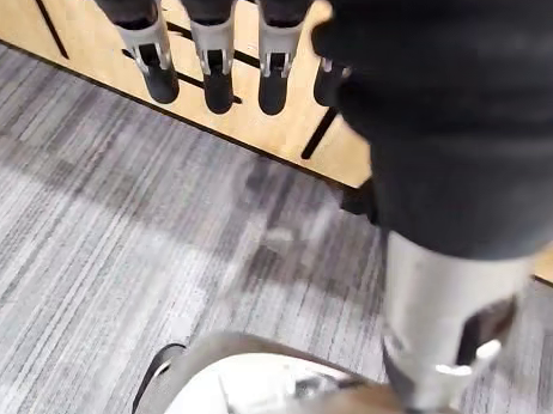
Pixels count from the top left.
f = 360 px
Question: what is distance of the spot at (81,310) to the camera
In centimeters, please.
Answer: About 52.4 cm.

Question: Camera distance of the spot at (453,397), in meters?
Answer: About 0.099 m.

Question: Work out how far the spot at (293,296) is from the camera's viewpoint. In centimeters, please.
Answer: About 58.1 cm.

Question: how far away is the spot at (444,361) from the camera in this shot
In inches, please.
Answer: About 3.4 in.

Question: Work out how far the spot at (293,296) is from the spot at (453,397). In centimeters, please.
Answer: About 49.1 cm.

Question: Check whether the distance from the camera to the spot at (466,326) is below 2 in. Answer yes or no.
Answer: No.

